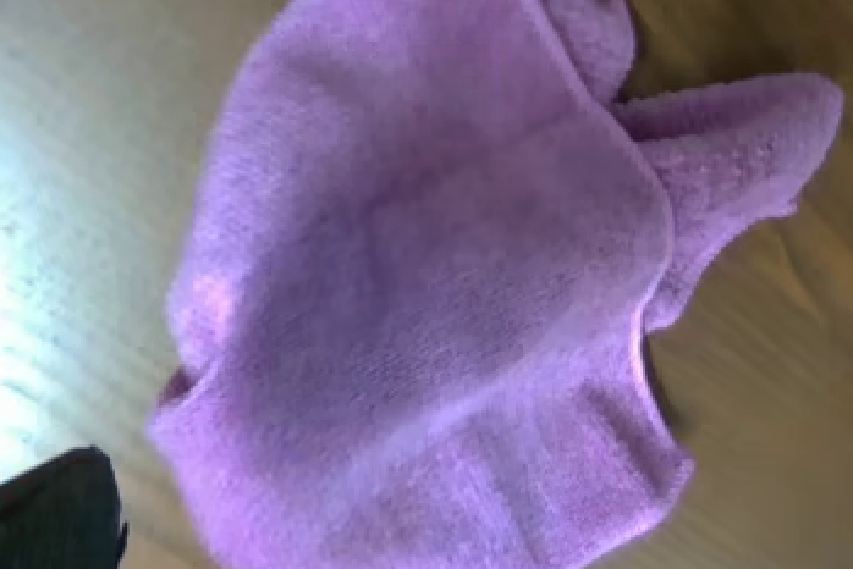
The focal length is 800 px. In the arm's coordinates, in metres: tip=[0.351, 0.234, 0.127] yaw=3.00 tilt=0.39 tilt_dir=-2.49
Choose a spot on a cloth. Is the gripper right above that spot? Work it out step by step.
Cloth: pixel (465, 218)
Where the gripper would land: (375, 301)
Offset right in the image: about 0.024 m
Offset up in the image: about 0.021 m
Image right, in the arm's axes = (cos(yaw), sin(yaw)) = (cos(3.00), sin(3.00)) = (-0.990, 0.141)
Image up, in the arm's axes = (-sin(yaw), cos(yaw)) = (-0.141, -0.990)
Move = offset right * image right + offset up * image up = 0.024 * (-0.990, 0.141) + 0.021 * (-0.141, -0.990) = (-0.027, -0.017) m
New position = tip + move = (0.351, 0.234) + (-0.027, -0.017) = (0.324, 0.217) m
Length of the move = sqrt((-0.027)^2 + (-0.017)^2) = 0.032 m
Lined up (within 0.02 m)? 0.032 >= 0.02, so no
